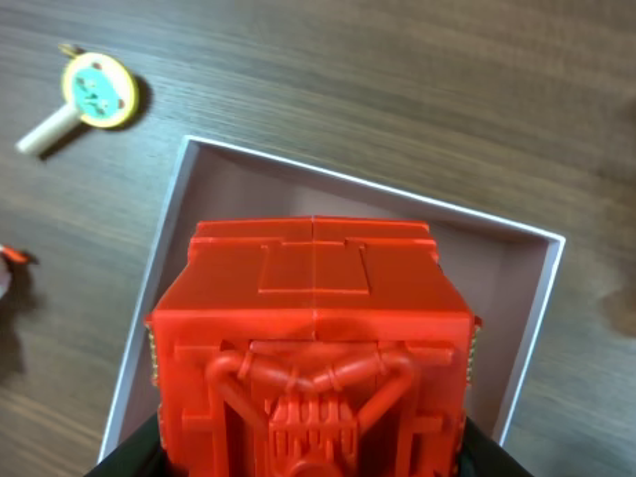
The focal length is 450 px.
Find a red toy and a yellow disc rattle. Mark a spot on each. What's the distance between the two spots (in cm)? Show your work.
Red toy: at (312, 319), depth: about 6.4 cm
Yellow disc rattle: at (100, 91), depth: about 31.6 cm
Offset in the image plane: about 19.6 cm
Depth offset = 31.6 - 6.4 = 25.2 cm
Straight-line distance = sqrt(offset in the image plane^2 + depth offset^2) = sqrt(19.6^2 + 25.2^2) = 31.9 cm
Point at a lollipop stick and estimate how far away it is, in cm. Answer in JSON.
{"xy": [61, 123], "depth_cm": 32.4}
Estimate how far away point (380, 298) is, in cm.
6.8
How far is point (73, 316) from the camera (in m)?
0.334
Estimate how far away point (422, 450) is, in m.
0.069
